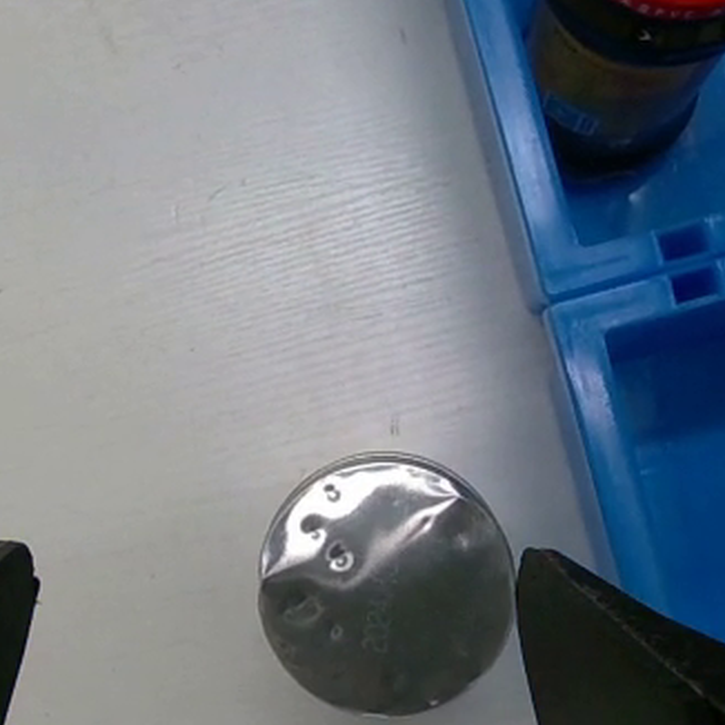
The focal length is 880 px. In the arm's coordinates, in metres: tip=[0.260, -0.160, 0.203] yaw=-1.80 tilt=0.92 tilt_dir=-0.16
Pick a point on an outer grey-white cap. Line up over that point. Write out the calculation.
Outer grey-white cap: pixel (385, 561)
Going straight down, the gripper lands at: (297, 552)
Offset right in the picture ≈ 0.019 m
Offset up in the picture ≈ -0.002 m
Picture right, in the arm's axes = (cos(yaw), sin(yaw)) = (cos(-1.80), sin(-1.80)) = (-0.227, -0.974)
Picture up, in the arm's axes = (-sin(yaw), cos(yaw)) = (0.974, -0.227)
Move = offset right * picture right + offset up * picture up = 0.019 * (-0.227, -0.974) + (-0.002) * (0.974, -0.227) = (-0.006, -0.018) m
New position = tip + move = (0.260, -0.160) + (-0.006, -0.018) = (0.254, -0.178) m
Distance to move = sqrt((-0.006)^2 + (-0.018)^2) = 0.019 m
Lined up to begin with (within 0.02 m)? 0.019 < 0.02, so yes
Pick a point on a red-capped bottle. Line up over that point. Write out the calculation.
Red-capped bottle: pixel (641, 10)
Going straight down, the gripper lands at: (297, 552)
Offset right in the picture ≈ 0.078 m
Offset up in the picture ≈ 0.124 m
Picture right, in the arm's axes = (cos(yaw), sin(yaw)) = (cos(-1.80), sin(-1.80)) = (-0.227, -0.974)
Picture up, in the arm's axes = (-sin(yaw), cos(yaw)) = (0.974, -0.227)
Move = offset right * picture right + offset up * picture up = 0.078 * (-0.227, -0.974) + 0.124 * (0.974, -0.227) = (0.103, -0.104) m
New position = tip + move = (0.260, -0.160) + (0.103, -0.104) = (0.363, -0.264) m
Distance to move = sqrt(0.103^2 + (-0.104)^2) = 0.146 m
Lined up to begin with (within 0.02 m)? 0.146 >= 0.02, so no
